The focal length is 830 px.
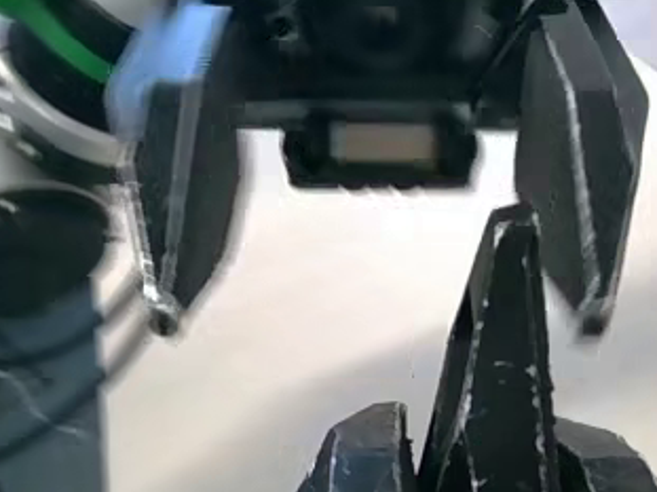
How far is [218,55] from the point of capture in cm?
13.7

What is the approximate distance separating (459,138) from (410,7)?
29mm

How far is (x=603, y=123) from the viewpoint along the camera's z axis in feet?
0.399

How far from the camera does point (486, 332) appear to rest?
0.075m

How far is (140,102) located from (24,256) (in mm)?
189

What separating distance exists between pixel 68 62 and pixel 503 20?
0.156 m

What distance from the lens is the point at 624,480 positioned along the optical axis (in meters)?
0.071

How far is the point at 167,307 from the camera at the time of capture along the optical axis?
0.117m

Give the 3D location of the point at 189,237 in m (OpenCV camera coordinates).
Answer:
(-0.020, -0.001, 0.122)

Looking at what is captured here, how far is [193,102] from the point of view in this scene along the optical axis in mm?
127

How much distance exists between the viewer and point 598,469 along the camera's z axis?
0.072 m

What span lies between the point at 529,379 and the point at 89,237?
25.4 centimetres

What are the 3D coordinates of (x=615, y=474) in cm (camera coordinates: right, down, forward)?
(2.6, 2.1, 7.1)

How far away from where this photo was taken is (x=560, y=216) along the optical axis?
12.3 centimetres

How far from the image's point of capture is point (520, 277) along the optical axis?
0.076 metres

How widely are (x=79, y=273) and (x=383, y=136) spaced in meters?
0.179

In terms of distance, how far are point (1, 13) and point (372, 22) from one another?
0.153m

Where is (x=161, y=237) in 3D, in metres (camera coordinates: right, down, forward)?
(-0.023, -0.001, 0.119)
